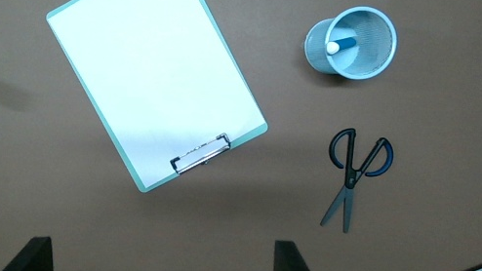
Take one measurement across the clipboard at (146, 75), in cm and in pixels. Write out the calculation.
Physical size ≈ 22.2 cm
Endpoints: (92, 104), (222, 37)
Apparent size = √((222 - 92)² + (104 - 37)²) = 146 px
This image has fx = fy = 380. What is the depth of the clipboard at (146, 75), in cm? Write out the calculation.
Distance from the camera = focal length · physical size / apparent size = 380 · 22.2 / 146 = 57.8 cm
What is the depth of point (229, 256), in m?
0.60
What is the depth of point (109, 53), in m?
0.57
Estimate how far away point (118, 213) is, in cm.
59.4
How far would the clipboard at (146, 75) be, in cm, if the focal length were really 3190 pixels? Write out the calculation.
Distance from the camera = focal length · physical size / apparent size = 3190 · 22.2 / 146 = 485.1 cm
